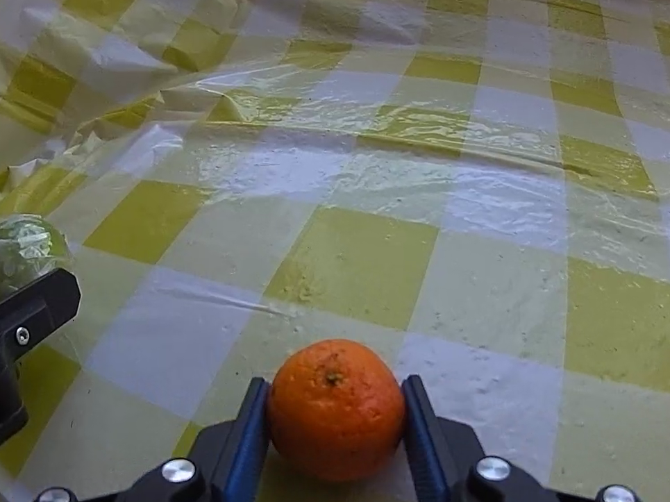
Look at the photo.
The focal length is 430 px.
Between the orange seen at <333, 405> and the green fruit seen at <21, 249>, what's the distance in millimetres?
Approximately 121 millimeters.
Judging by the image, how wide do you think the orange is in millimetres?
Approximately 34 millimeters.
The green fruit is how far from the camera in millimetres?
Approximately 121 millimeters.
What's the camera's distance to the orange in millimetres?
Approximately 98 millimeters.
